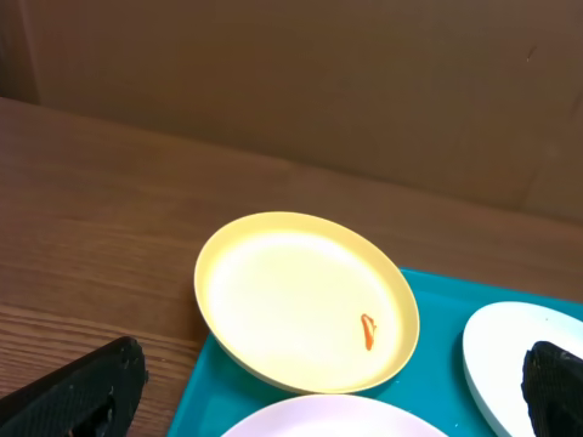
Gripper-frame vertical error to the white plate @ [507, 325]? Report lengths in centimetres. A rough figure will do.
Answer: down: 17
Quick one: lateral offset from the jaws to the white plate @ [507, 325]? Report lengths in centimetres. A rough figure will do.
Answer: right: 16
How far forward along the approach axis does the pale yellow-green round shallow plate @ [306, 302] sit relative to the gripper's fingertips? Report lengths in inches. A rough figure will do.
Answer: 8
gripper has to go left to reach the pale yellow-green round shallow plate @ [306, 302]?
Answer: yes
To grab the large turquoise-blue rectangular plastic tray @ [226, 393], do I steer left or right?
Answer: left
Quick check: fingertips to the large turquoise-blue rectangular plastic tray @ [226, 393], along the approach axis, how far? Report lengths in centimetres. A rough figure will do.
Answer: 11
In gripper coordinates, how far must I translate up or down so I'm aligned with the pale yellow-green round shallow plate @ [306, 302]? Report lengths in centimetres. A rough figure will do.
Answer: down: 14
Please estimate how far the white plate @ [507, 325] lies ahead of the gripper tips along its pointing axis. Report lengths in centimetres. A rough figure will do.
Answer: 21
